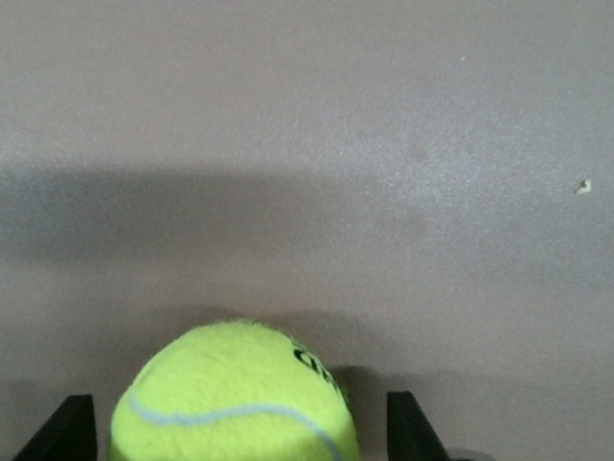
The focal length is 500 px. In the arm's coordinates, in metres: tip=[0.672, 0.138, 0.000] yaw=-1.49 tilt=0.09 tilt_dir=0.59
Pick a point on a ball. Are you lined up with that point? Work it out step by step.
Ball: at (234, 426)
Spot straight below the gripper: (241, 403)
Error right in the picture ≈ 0.004 m
Error up in the picture ≈ 0.015 m (measured parallel to the ground, though from here the point appears below the landing spot)
Picture right, in the arm's axes = (cos(yaw), sin(yaw)) = (cos(-1.49), sin(-1.49)) = (0.081, -0.997)
Picture up, in the arm's axes = (-sin(yaw), cos(yaw)) = (0.997, 0.081)
Move = error right * picture right + error up * picture up = 0.004 * (0.081, -0.997) + 0.015 * (0.997, 0.081) = (0.015, -0.003) m
Goal = tip + move = (0.672, 0.138) + (0.015, -0.003) = (0.687, 0.135) m
Distance to move = sqrt(0.015^2 + (-0.003)^2) = 0.015 m
Lined up (within 0.02 m)? 0.015 < 0.02, so yes
